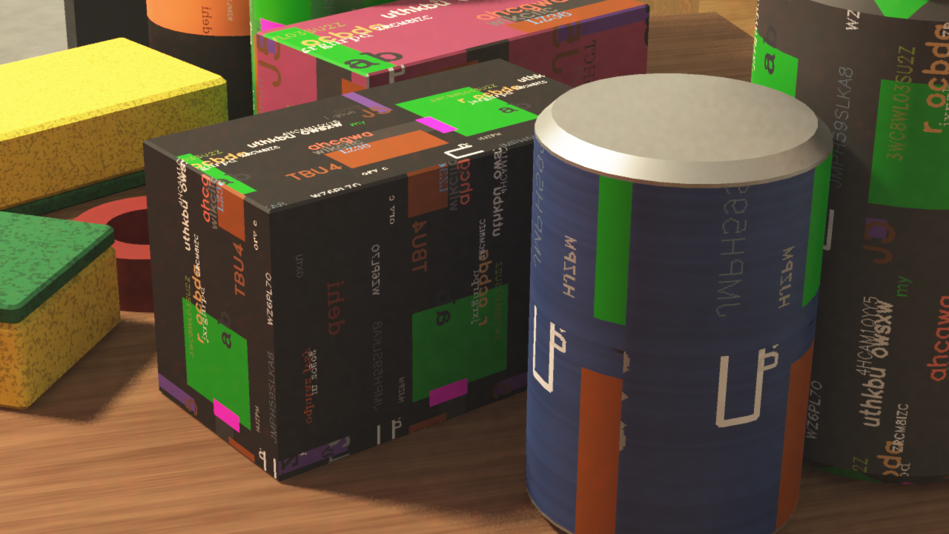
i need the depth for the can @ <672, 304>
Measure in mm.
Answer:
434
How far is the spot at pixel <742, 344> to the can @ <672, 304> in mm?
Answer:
21
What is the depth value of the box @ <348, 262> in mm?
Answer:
491
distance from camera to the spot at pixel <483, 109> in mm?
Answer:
543
